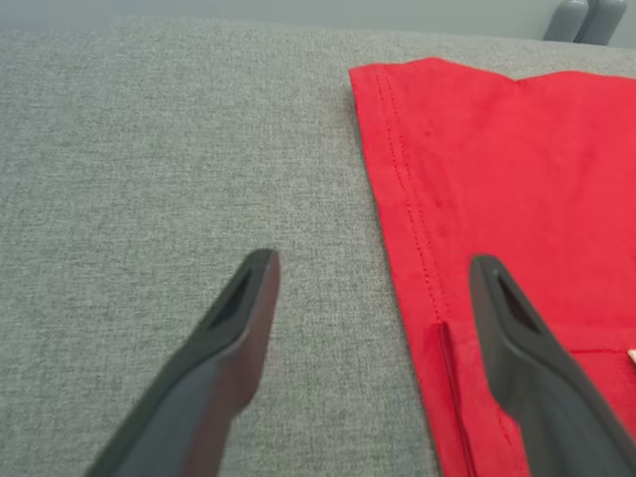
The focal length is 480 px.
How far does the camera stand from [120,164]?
192mm

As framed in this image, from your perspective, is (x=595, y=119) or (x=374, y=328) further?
(x=595, y=119)

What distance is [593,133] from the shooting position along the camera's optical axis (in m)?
0.211

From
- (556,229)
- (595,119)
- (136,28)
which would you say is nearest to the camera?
(556,229)

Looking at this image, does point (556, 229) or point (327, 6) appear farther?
point (327, 6)

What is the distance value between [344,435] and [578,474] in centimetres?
8.9

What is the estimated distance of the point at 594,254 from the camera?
17.4cm

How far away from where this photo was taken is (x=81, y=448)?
136mm

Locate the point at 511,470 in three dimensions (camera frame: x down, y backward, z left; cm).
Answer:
(6.6, -13.1, -5.5)

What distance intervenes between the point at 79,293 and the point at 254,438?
2.96 inches

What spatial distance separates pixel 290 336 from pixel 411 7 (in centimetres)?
50.9

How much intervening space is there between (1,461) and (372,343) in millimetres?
109

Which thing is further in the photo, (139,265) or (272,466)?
(139,265)

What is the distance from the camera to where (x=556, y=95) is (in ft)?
0.733

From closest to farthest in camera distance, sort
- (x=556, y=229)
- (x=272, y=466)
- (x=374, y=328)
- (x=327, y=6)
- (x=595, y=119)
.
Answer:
(x=272, y=466) → (x=374, y=328) → (x=556, y=229) → (x=595, y=119) → (x=327, y=6)

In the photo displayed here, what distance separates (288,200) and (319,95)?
0.216 ft

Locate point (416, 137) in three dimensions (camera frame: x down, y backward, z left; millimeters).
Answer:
(-43, -201, -42)

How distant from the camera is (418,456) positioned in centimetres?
13.6

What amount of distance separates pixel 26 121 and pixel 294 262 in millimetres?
131

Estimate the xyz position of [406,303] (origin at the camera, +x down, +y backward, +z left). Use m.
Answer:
(0.022, -0.159, -0.030)

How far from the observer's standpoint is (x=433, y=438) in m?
0.138

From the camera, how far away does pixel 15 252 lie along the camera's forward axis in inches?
6.67

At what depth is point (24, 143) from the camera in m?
0.198
